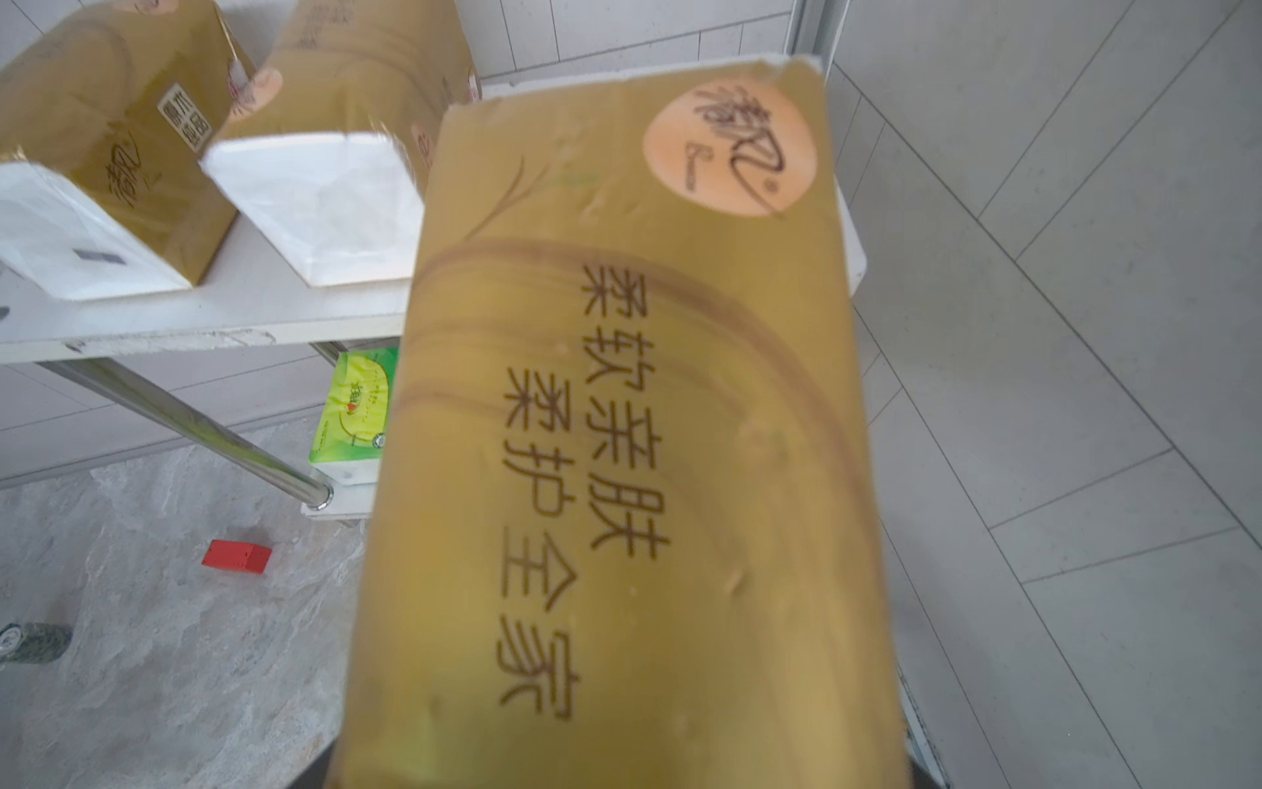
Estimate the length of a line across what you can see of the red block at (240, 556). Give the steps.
Real span ~ 7.0 cm
Opposite edges: (206, 552), (267, 560)
Span in the image = sqrt((267 - 206)**2 + (560 - 552)**2) = 62 px
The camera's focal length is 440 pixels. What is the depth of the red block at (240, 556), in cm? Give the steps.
Depth = focal length * real span / span in the image = 440 * 7.0 / 62 = 49.7 cm
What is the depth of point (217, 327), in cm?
23.8
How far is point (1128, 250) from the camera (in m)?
0.216
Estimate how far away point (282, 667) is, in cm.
49.1
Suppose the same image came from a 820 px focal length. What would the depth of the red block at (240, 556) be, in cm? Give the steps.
Depth = focal length * real span / span in the image = 820 * 7.0 / 62 = 92.6 cm
